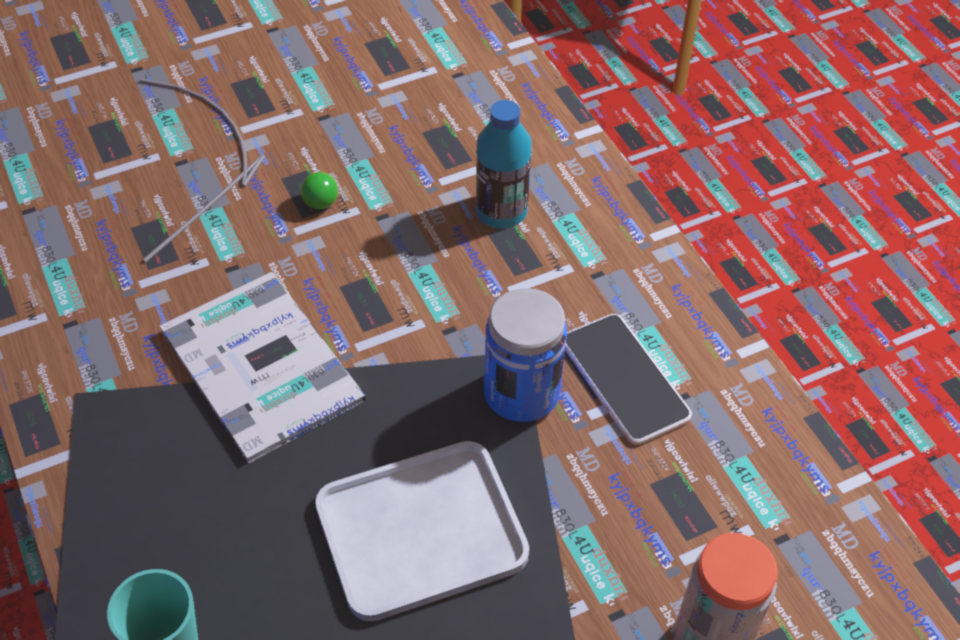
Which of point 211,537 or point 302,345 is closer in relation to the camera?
point 211,537

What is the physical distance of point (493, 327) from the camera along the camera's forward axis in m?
1.144

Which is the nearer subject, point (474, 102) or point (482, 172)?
point (482, 172)

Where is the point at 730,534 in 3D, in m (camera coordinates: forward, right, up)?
(1.003, 0.195, -0.167)

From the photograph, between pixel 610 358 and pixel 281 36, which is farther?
pixel 281 36

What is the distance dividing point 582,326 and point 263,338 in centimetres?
31.7

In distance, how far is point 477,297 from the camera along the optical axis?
132.1 centimetres

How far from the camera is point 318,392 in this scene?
1.232 m

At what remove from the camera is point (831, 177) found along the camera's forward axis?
2.719 m

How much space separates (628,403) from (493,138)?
29.8cm

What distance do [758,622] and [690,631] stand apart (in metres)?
0.060

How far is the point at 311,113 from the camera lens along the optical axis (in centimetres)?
148.4

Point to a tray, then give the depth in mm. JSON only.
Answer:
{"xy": [420, 530], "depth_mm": 1151}

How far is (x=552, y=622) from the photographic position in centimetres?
110.2

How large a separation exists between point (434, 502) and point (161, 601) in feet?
0.840

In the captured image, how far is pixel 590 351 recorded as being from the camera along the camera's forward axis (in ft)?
4.169

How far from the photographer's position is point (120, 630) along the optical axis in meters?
1.014

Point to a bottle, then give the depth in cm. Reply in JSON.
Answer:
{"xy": [503, 167], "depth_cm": 130.6}

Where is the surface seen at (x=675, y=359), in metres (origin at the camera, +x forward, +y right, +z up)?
(1.276, 0.194, -0.039)
